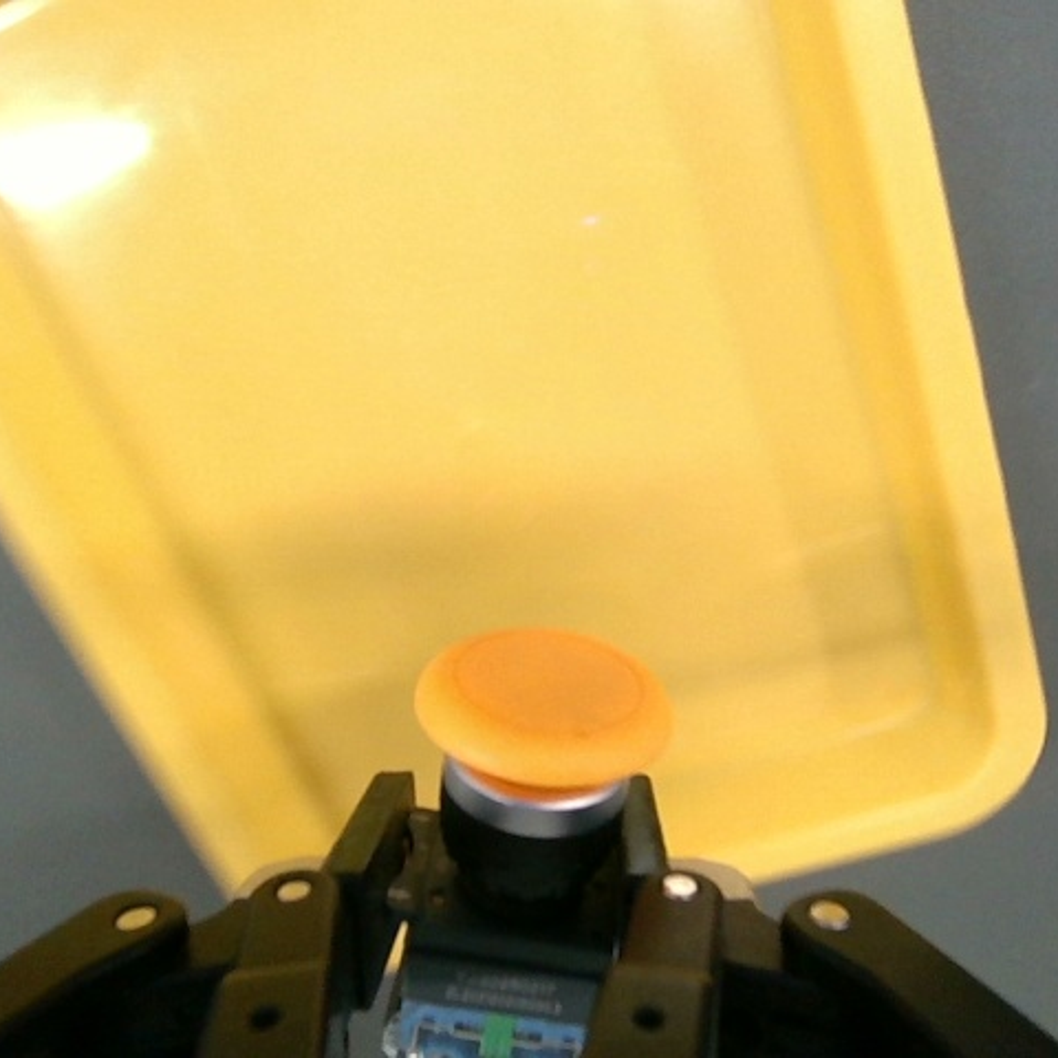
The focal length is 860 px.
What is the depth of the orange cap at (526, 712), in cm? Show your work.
Real size ≈ 3.9 cm
Edges: (427, 732), (660, 687)
Apparent size = sqrt((660 - 427)^2 + (732 - 687)^2) = 237 px
Distance = focal length * real size / apparent size = 860 * 3.9 / 237 = 14.2 cm
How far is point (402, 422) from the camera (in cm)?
25.4
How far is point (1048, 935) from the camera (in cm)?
31.4
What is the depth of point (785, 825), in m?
0.273
